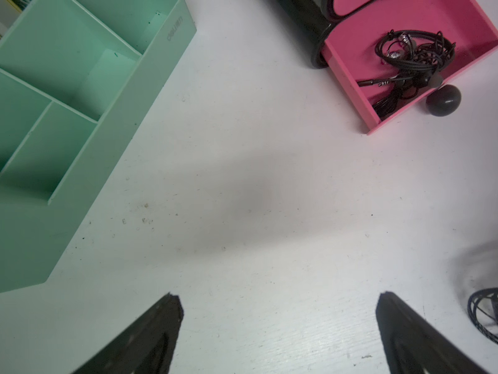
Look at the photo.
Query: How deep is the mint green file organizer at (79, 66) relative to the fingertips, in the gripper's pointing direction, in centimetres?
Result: 18.7
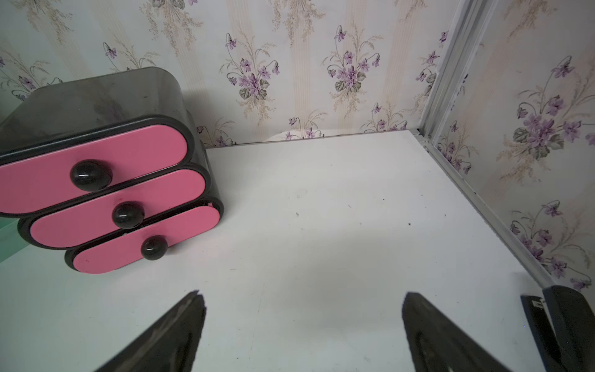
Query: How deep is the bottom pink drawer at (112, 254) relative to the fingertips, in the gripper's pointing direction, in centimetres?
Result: 14.6
